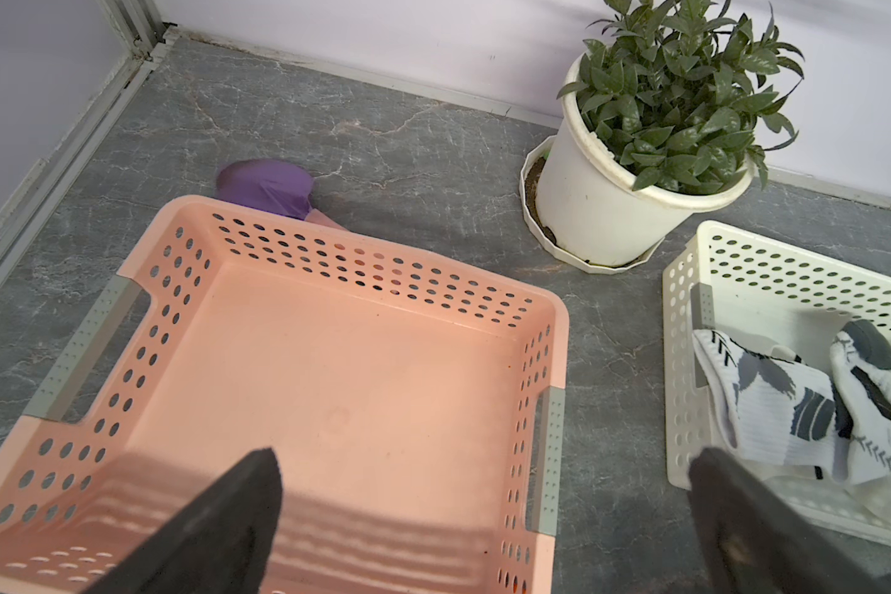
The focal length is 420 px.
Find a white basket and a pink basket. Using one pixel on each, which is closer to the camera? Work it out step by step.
White basket: at (787, 293), depth ≈ 44.8 cm
Pink basket: at (330, 346), depth ≈ 35.0 cm
Depths: 35.0 < 44.8
Answer: pink basket
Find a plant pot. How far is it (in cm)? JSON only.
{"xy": [607, 220], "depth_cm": 36.6}
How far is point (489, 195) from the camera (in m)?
0.46
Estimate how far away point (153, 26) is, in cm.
48.9
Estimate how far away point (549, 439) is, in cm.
27.4
